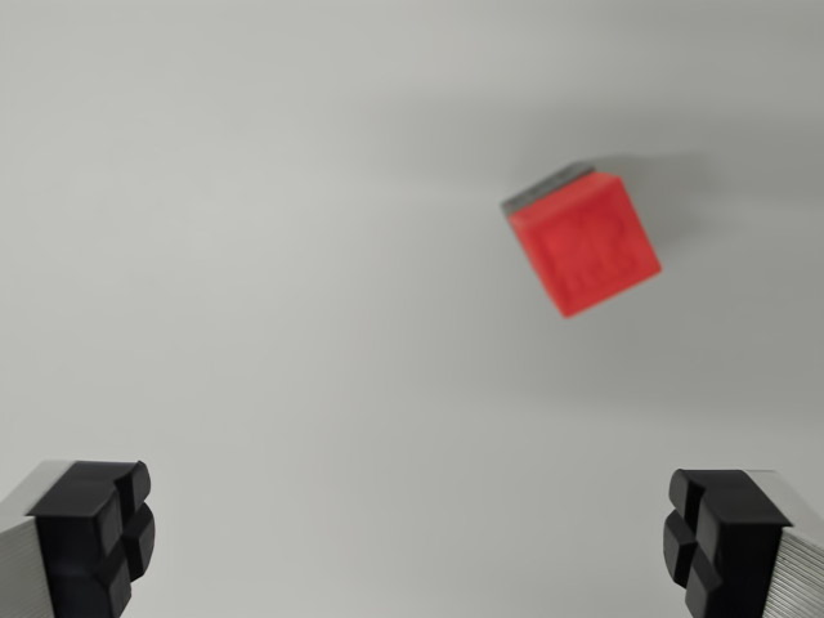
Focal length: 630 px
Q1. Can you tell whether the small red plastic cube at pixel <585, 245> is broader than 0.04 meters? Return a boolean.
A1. true

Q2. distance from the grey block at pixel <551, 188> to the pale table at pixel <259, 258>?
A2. 20.5 centimeters

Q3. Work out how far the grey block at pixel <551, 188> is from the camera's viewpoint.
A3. 37.7 centimeters

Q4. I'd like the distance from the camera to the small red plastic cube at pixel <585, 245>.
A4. 33.2 centimeters

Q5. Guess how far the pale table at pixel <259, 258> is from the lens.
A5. 44.2 centimeters

